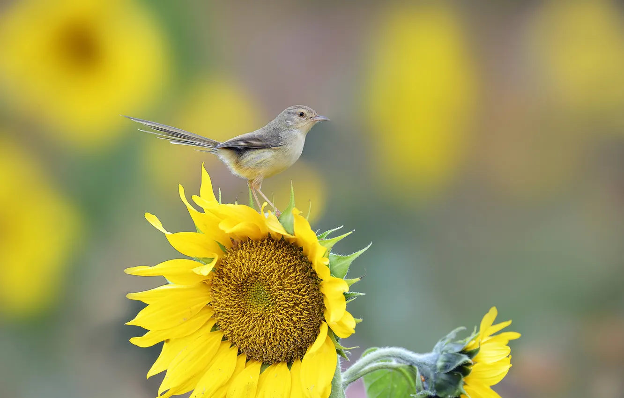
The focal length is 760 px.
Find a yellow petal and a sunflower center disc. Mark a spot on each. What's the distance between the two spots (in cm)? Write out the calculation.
Yellow petal: at (173, 307), depth: about 49.3 cm
Sunflower center disc: at (268, 300), depth: about 47.8 cm
Gap across the image: about 6.2 cm
Depth gap = 49.3 - 47.8 = 1.5 cm
Distance = sqrt(gap across the image^2 + depth gap^2) = sqrt(6.2^2 + 1.5^2) = 6.4 cm
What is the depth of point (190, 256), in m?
0.494
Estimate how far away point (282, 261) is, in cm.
47.8
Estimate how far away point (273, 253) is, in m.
0.482
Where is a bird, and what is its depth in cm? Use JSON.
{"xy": [251, 146], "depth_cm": 48.6}
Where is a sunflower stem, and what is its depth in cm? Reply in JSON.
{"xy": [385, 356], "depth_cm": 51.0}
